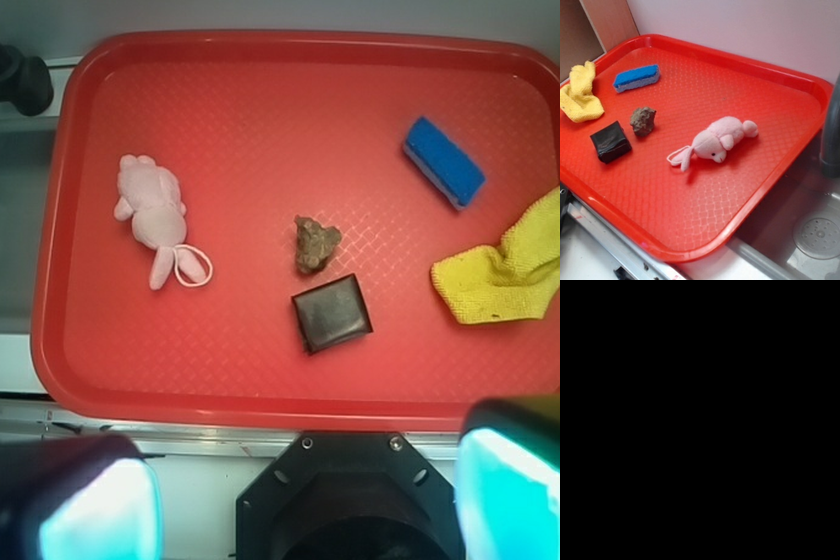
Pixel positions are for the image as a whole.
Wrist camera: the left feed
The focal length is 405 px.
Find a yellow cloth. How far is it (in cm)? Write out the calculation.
Position in the image: (521, 258)
Edges: (510, 227), (553, 297)
Size in the image = √((553 - 510)² + (297 - 227)²) = 82 px
Real size ≈ 5.5 cm
Distance from the camera = focal length · real size / size in the image = 405 · 5.5 / 82 = 27.2 cm
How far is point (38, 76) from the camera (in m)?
0.30
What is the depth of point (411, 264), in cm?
29.9
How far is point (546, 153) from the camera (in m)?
0.31
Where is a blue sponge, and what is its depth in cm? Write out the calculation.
Position in the image: (445, 160)
Edges: (410, 129), (475, 196)
Size in the image = √((475 - 410)² + (196 - 129)²) = 93 px
Real size ≈ 6.8 cm
Distance from the camera = focal length · real size / size in the image = 405 · 6.8 / 93 = 29.6 cm
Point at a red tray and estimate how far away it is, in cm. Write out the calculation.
Position in the image: (308, 406)
Edges: (316, 429), (324, 33)
Size in the image = √((324 - 316)² + (429 - 33)²) = 396 px
Real size ≈ 29.8 cm
Distance from the camera = focal length · real size / size in the image = 405 · 29.8 / 396 = 30.5 cm
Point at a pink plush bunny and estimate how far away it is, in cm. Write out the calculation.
Position in the image: (155, 216)
Edges: (132, 155), (170, 274)
Size in the image = √((170 - 132)² + (274 - 155)²) = 125 px
Real size ≈ 9.1 cm
Distance from the camera = focal length · real size / size in the image = 405 · 9.1 / 125 = 29.5 cm
